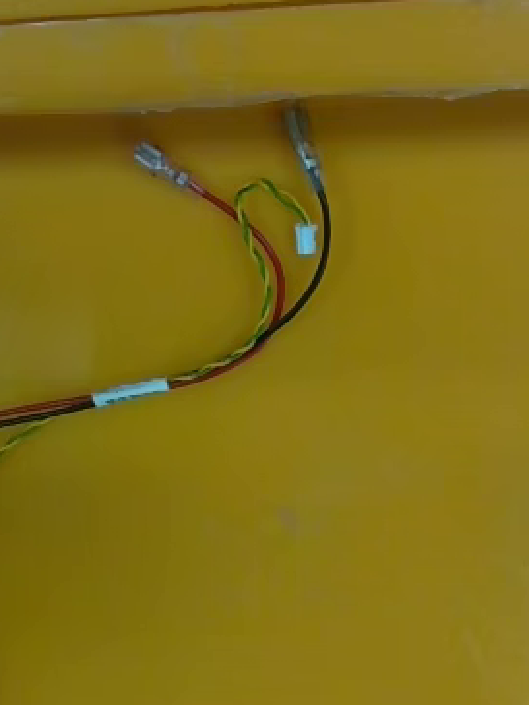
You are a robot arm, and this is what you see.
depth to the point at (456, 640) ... 0.26 m.
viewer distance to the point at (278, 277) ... 0.22 m.
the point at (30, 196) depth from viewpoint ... 0.22 m.
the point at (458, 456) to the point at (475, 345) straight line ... 0.04 m.
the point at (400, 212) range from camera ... 0.21 m.
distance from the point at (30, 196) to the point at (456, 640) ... 0.20 m.
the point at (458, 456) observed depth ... 0.23 m.
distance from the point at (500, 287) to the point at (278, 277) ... 0.06 m.
